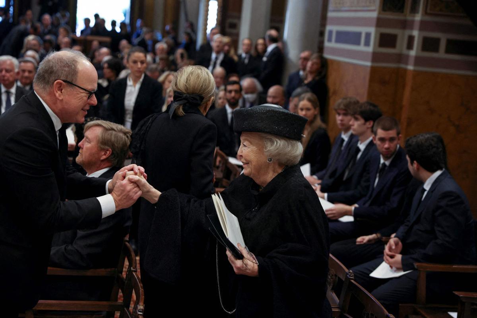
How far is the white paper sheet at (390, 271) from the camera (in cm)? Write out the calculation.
Edges: (369, 275), (411, 270)
Physical size ≈ 28.4 cm
Apparent size = √((411 − 369)² + (275 − 270)²) = 42 px
Focal length ≈ 570 px
Distance from the camera = focal length × physical size / apparent size = 570 × 28.4 / 42 = 385.4 cm
